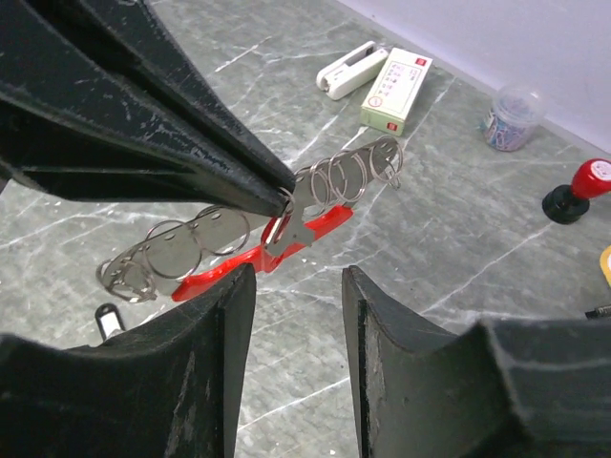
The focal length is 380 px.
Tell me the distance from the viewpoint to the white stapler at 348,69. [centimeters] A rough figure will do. Somewhere near 49 cm.
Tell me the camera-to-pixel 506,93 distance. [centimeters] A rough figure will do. Estimated at 44 cm.
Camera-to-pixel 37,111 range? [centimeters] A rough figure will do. Pixel 37,111 sits about 8 cm away.
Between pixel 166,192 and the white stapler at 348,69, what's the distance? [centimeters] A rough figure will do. I get 42 cm.
